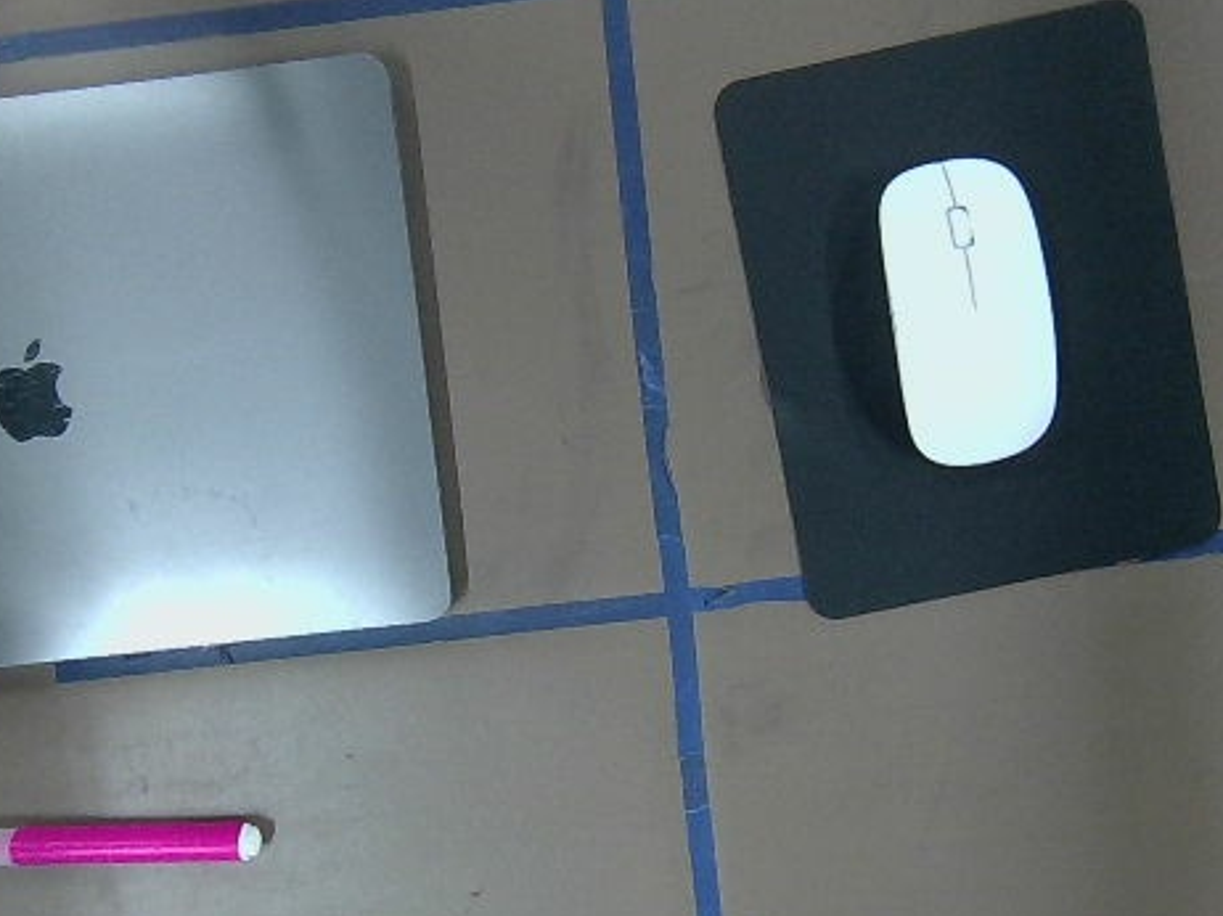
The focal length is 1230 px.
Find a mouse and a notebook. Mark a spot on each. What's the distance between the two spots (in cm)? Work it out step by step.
Mouse: at (964, 311), depth ≈ 45.4 cm
Notebook: at (93, 403), depth ≈ 48.0 cm
Difference across the image ≈ 33.3 cm
Depth difference = 48.0 - 45.4 = 2.6 cm
Distance = sqrt(difference across the image^2 + depth difference^2) = sqrt(33.3^2 + 2.6^2) = 33.4 cm
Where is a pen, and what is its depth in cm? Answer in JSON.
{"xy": [88, 840], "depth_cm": 49.1}
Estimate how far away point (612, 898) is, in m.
0.504
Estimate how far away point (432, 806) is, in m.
0.501
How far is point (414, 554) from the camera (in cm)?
48.2
